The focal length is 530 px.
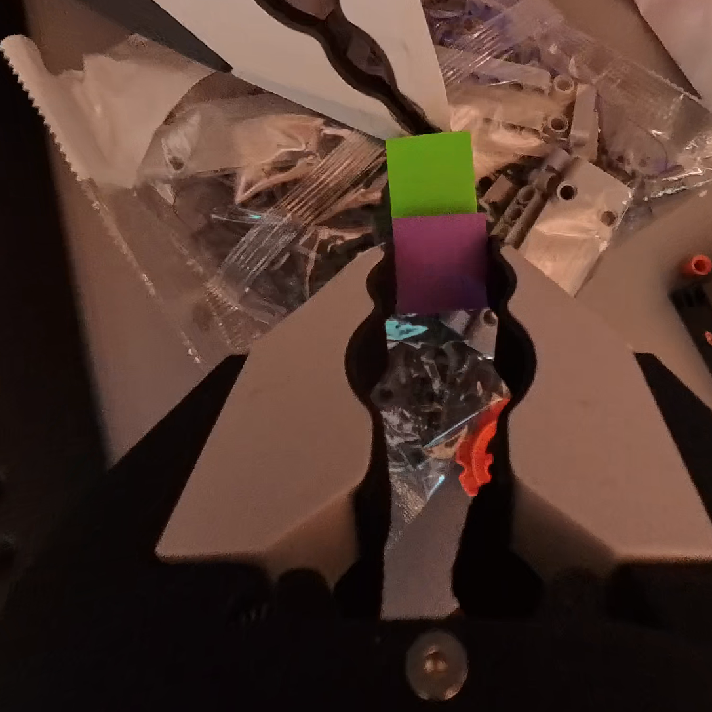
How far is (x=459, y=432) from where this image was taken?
7.12 inches

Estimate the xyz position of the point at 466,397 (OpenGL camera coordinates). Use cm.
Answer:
(4.0, -1.3, -17.7)

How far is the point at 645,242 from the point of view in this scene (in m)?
0.18

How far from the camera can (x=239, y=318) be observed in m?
0.20

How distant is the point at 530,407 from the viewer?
0.08m

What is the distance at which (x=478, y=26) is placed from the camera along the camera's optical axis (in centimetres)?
17.7

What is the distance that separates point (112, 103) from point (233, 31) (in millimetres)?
64

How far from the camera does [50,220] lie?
212 mm

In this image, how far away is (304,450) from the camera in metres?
0.08

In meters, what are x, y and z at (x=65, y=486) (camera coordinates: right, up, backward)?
(-0.092, -0.041, -0.200)

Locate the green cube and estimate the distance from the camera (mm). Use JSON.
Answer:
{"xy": [430, 174], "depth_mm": 146}

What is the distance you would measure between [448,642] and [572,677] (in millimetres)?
12

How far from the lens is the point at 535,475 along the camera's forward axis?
71mm

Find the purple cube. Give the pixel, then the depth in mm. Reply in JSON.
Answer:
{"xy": [440, 259], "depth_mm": 134}

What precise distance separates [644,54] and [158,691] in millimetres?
240
